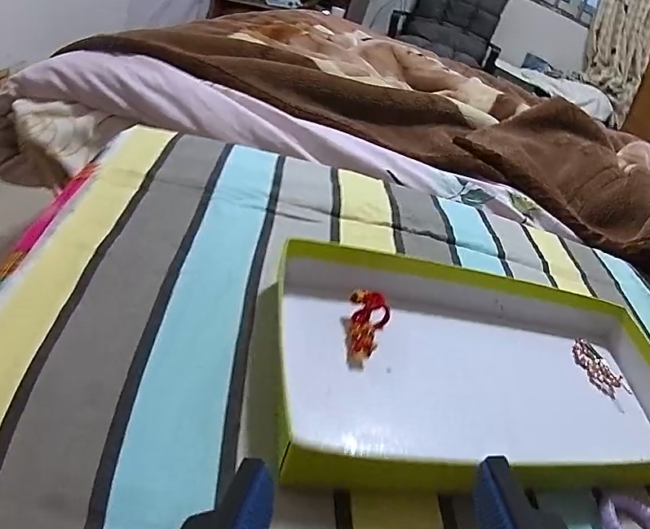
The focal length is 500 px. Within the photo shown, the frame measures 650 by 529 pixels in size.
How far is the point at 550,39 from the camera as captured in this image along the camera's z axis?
7.686 feet

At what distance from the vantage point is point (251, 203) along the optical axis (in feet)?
1.27

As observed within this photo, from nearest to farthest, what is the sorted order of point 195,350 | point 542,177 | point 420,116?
1. point 195,350
2. point 542,177
3. point 420,116

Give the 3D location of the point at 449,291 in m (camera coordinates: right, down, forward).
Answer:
(0.084, 0.017, 0.333)

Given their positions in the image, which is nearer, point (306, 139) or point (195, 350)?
point (195, 350)

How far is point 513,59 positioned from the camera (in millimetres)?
2445

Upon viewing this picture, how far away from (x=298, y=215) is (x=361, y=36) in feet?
4.12

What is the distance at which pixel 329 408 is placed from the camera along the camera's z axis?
242mm

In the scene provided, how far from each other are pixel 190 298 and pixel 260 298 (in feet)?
0.14

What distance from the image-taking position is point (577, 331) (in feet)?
1.18

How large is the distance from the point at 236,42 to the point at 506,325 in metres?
0.67

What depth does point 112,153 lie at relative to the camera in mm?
401

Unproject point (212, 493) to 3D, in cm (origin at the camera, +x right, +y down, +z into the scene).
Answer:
(-4.8, 9.2, 18.8)

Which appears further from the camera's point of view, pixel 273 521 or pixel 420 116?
pixel 420 116

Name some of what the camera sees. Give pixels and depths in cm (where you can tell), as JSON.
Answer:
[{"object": "green-rimmed tray", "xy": [289, 350]}, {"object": "red knotted charm", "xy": [367, 324], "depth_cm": 28.4}]

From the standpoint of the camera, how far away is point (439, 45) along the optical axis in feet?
7.54

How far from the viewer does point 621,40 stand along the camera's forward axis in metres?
2.10

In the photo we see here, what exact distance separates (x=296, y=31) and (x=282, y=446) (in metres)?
1.05
